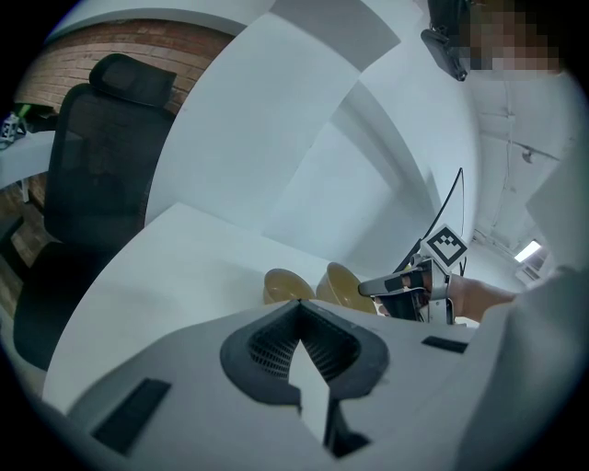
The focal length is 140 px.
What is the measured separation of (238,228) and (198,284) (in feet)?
0.880

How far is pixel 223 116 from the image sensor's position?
0.295 metres

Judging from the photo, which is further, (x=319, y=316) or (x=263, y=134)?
(x=263, y=134)

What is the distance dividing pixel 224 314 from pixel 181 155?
17.27 inches

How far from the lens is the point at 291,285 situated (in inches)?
11.82

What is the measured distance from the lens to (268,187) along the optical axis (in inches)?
16.87

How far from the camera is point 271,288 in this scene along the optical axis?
0.872ft

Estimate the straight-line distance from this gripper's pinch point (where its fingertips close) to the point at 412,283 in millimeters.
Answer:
192

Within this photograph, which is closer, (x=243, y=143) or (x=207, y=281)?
(x=207, y=281)

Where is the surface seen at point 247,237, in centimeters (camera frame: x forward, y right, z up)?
(42.6, -15.6, -1.4)

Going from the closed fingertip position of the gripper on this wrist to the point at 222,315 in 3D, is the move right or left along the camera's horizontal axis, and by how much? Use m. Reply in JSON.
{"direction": "left", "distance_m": 0.122}

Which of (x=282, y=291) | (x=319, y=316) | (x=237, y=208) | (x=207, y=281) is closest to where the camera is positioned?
(x=319, y=316)

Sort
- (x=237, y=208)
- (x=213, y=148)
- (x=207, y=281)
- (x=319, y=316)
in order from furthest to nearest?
(x=237, y=208) → (x=213, y=148) → (x=207, y=281) → (x=319, y=316)

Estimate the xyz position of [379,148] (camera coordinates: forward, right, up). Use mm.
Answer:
(629, 460, 471)

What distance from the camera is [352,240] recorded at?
0.892m

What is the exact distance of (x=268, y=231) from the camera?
2.251 feet

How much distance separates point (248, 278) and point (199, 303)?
4.73 inches

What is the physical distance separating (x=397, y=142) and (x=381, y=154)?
0.384 ft

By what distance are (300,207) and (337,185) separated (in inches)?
8.73

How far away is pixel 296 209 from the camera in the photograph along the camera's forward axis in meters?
0.673

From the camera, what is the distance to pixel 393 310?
201mm

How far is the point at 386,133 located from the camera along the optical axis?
20.97 inches

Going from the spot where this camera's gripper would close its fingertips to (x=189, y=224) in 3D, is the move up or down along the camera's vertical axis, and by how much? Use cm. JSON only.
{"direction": "up", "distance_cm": 7.5}

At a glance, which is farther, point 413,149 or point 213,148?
point 413,149

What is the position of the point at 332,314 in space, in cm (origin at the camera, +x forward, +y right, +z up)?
(7.8, 2.3, -5.0)

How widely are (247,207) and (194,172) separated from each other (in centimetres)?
19.8

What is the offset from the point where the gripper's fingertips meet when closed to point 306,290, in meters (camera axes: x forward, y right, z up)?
(0.185, 0.014, -0.073)
